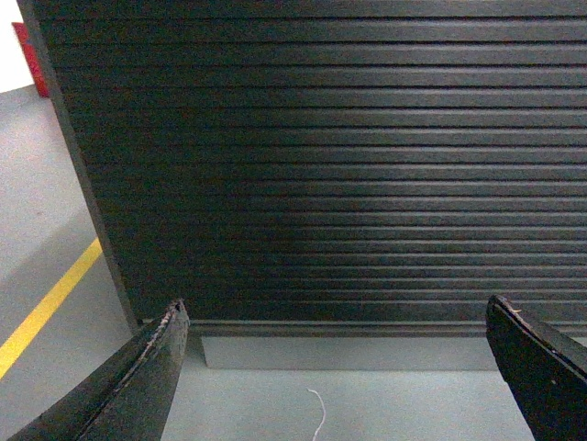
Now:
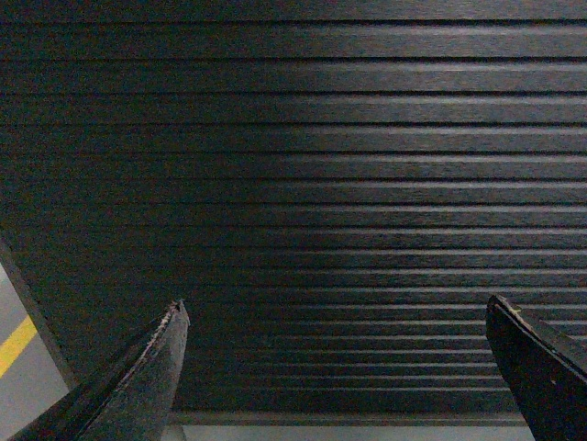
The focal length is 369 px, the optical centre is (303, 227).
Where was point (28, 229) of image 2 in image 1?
[133, 167]
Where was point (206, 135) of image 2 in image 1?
[260, 99]
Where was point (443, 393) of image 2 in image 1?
[425, 303]
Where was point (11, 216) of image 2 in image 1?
[123, 157]
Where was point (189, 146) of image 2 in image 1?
[248, 107]
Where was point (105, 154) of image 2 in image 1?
[191, 113]
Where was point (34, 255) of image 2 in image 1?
[134, 187]
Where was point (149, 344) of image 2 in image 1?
on the gripper
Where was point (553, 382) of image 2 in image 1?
on the gripper
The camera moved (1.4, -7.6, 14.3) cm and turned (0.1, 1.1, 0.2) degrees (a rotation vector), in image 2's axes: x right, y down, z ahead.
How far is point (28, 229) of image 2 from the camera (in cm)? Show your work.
Match in image 1: (133, 167)
Lens distortion: small
With the camera's turn undone = (133, 167) rotated by (-0.1, -1.1, -0.2) degrees = (124, 168)
Parallax in x = 124 - 28 = 96 px
Pixels from centre = 124 - 303 = -179 px
Depth = (focal length * move right - pixels from centre * move ahead) / parallax = (369 * 1.4 - (-179) * 14.3) / 96 = (516.6 - (-2559.7)) / 96 = 3076.3 / 96 = 32.0 cm
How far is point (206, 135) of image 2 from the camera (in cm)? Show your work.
Match in image 1: (260, 99)
Lens distortion: small
With the camera's turn undone = (260, 99) rotated by (-0.1, -1.1, -0.2) degrees = (252, 100)
Parallax in x = 252 - 206 = 46 px
Pixels from centre = 252 - 303 = -51 px
Depth = (focal length * move right - pixels from centre * move ahead) / parallax = (369 * 1.4 - (-51) * 14.3) / 46 = (516.6 - (-729.3)) / 46 = 1245.9 / 46 = 27.1 cm
